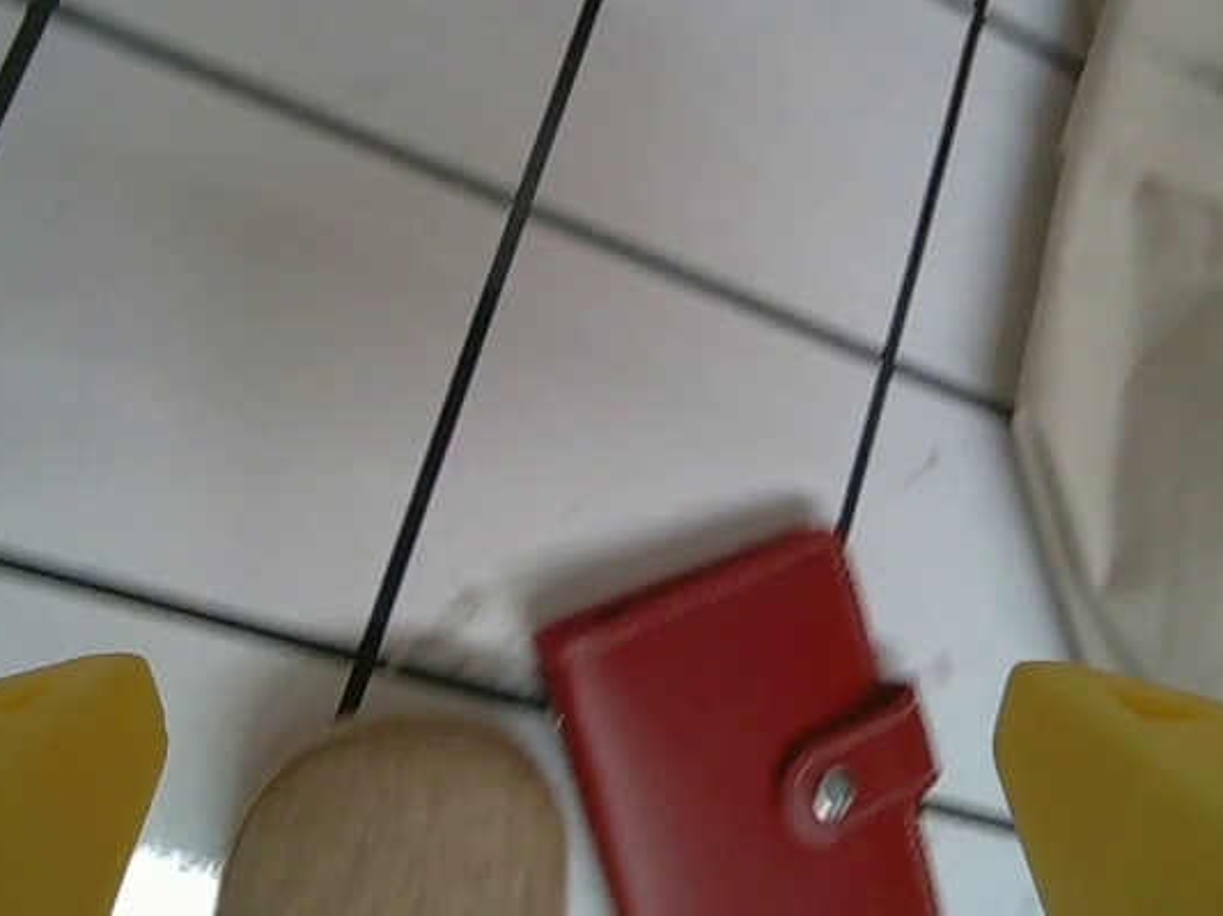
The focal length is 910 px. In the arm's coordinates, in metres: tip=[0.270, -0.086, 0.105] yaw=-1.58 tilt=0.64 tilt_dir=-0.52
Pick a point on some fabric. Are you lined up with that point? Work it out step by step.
Fabric: pixel (1162, 398)
Where the gripper would land, going straight down: (414, 575)
Error right in the picture ≈ 0.172 m
Error up in the picture ≈ 0.039 m
Picture right, in the arm's axes = (cos(yaw), sin(yaw)) = (cos(-1.58), sin(-1.58)) = (-0.009, -1.000)
Picture up, in the arm's axes = (-sin(yaw), cos(yaw)) = (1.000, -0.009)
Move = error right · picture right + error up · picture up = 0.172 · (-0.009, -1.000) + 0.039 · (1.000, -0.009) = (0.037, -0.172) m
Goal = tip + move = (0.270, -0.086) + (0.037, -0.172) = (0.307, -0.258) m
Length of the move = √(0.037² + (-0.172)²) = 0.176 m
Lined up (within 0.02 m)? 0.176 ≥ 0.02, so no
